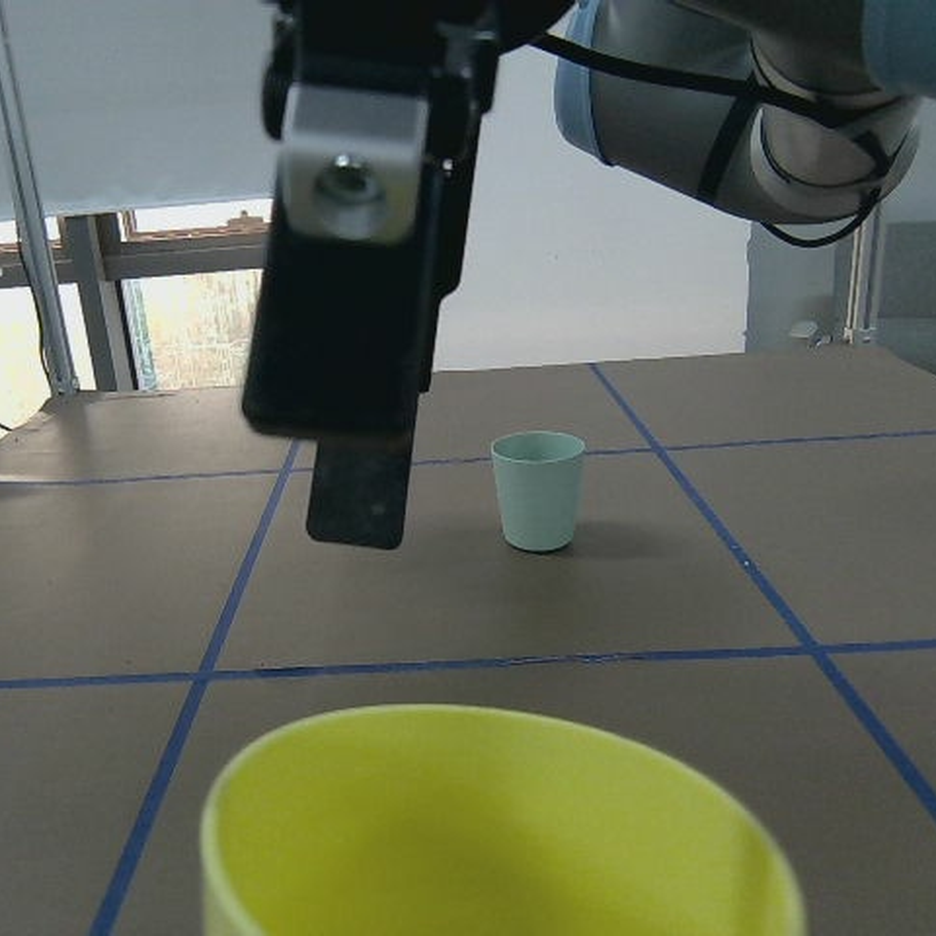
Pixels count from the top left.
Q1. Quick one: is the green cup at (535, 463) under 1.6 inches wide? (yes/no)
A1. No.

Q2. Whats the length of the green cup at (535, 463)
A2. Approx. 4.1 inches.

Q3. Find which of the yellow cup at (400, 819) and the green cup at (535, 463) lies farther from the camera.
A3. The green cup.

